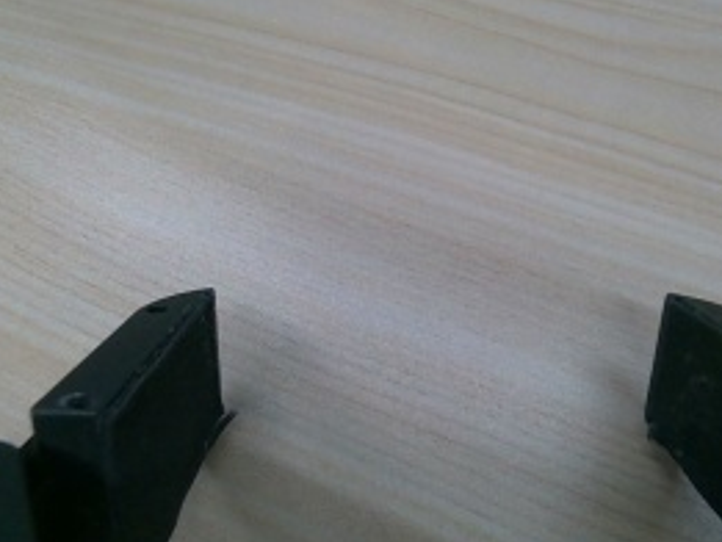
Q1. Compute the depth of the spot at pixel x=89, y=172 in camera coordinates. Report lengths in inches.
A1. 5.1 inches

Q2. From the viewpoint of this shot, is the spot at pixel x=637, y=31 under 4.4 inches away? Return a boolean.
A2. false

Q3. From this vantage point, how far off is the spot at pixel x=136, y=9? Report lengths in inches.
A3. 6.2 inches

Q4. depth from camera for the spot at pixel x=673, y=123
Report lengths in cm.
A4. 13.6 centimetres

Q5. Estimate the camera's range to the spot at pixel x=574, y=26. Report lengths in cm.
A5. 15.2 centimetres

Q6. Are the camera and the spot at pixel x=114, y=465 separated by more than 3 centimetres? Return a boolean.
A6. true

